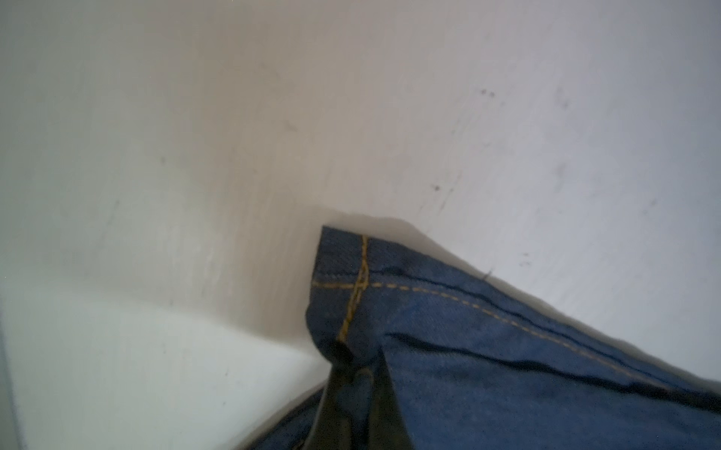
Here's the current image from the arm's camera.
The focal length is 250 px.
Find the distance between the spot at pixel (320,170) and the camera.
0.070 meters
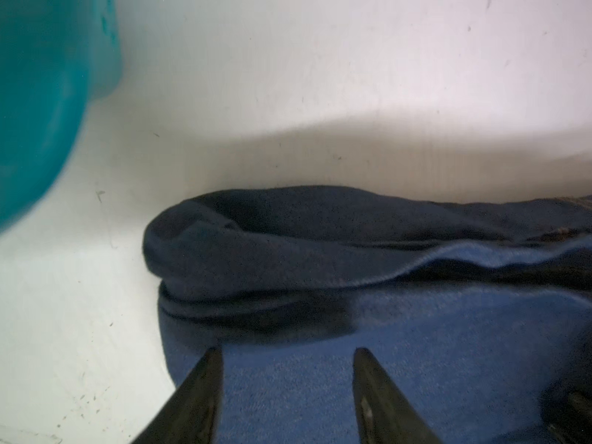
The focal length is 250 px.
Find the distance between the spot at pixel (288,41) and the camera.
0.122 meters
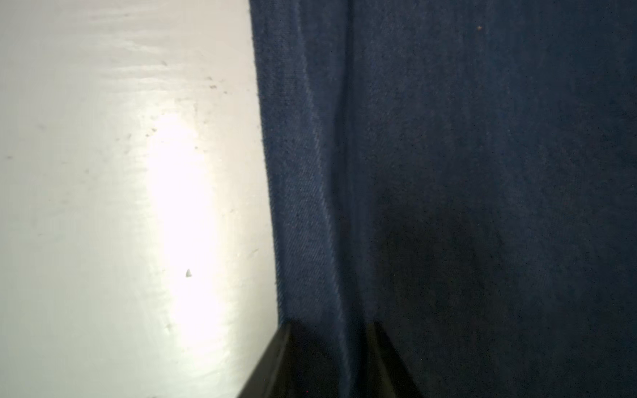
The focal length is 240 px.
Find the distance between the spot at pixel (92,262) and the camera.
0.091 meters
